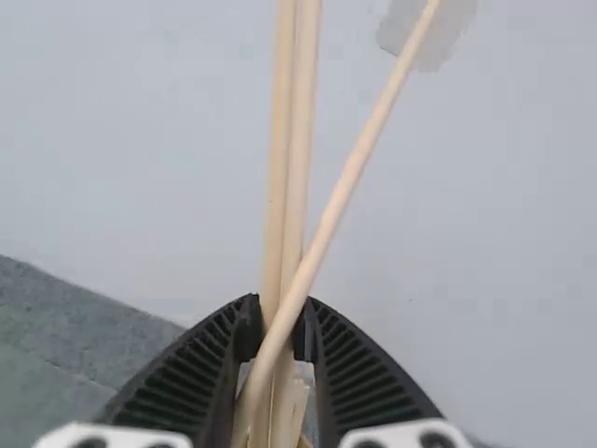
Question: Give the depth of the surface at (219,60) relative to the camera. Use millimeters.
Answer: Approximately 371 mm.

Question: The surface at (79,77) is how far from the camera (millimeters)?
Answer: 400 mm from the camera.

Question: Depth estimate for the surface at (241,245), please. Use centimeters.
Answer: 44.1 cm from the camera.

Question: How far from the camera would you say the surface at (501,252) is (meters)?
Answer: Looks like 0.393 m.

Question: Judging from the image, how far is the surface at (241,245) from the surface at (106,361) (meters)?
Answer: approx 0.164 m

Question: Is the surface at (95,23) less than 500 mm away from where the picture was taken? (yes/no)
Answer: Yes

